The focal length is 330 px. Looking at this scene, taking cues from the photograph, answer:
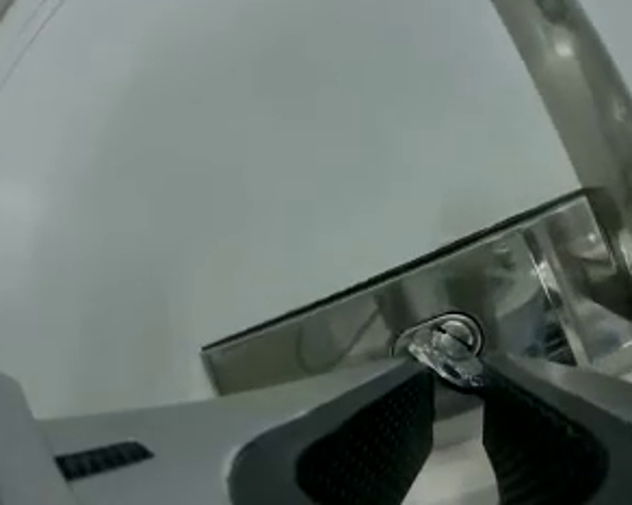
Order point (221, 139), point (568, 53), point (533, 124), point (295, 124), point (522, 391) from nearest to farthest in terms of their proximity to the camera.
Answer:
1. point (568, 53)
2. point (522, 391)
3. point (533, 124)
4. point (295, 124)
5. point (221, 139)

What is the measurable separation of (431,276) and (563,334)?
0.059 metres

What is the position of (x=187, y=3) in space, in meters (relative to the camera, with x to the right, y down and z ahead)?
(-0.111, -0.172, 0.213)

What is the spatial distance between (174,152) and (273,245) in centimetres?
9.4

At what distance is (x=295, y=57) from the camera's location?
0.168 meters

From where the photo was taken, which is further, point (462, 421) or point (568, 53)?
point (462, 421)

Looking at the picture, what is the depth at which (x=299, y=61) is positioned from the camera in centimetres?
16.7

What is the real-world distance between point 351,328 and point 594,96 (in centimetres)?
12.9

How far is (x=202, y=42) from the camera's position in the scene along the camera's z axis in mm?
202

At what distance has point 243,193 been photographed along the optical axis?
0.182 m

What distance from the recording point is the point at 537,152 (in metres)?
0.112

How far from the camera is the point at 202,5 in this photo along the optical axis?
0.673 feet

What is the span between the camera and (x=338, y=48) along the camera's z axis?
156mm

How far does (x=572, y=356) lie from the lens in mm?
100

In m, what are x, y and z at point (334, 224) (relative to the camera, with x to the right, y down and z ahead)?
(0.008, -0.013, 0.158)

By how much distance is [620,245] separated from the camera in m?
0.056

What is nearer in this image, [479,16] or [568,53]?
[568,53]

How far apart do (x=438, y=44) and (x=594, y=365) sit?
6.63 inches

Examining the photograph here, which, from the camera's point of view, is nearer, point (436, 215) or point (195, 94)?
point (436, 215)

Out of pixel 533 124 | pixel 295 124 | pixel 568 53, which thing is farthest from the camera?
pixel 295 124

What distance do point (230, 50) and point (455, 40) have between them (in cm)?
13.7

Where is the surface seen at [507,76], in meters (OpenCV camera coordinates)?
(0.082, -0.080, 0.116)

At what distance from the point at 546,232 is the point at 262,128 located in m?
0.151
